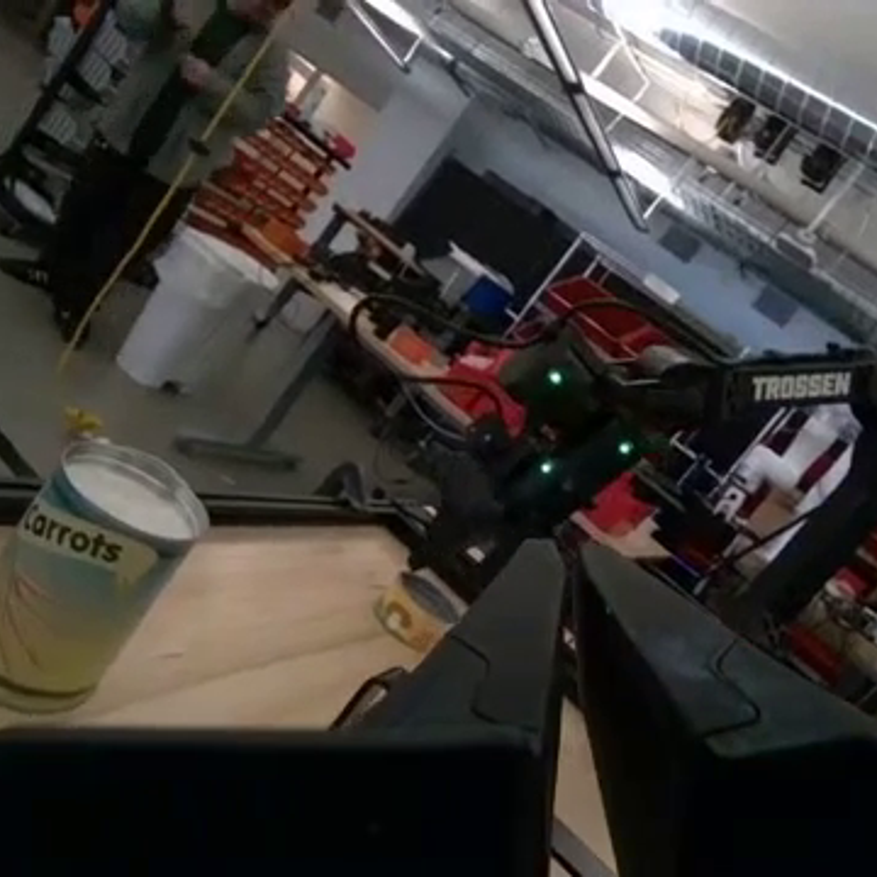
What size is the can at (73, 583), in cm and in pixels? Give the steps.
Real size ~ 12.2 cm
Edges: (3, 702), (151, 453)
Size in pixels = sqrt((151 - 3)**2 + (702 - 453)**2) = 290 px
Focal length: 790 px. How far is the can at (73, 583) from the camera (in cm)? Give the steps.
Depth = focal length * real size / size in pixels = 790 * 12.2 / 290 = 33.2 cm
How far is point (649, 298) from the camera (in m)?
5.074
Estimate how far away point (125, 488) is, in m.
0.343
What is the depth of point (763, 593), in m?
0.734
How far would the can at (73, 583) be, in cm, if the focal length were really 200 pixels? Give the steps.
Depth = focal length * real size / size in pixels = 200 * 12.2 / 290 = 8.4 cm
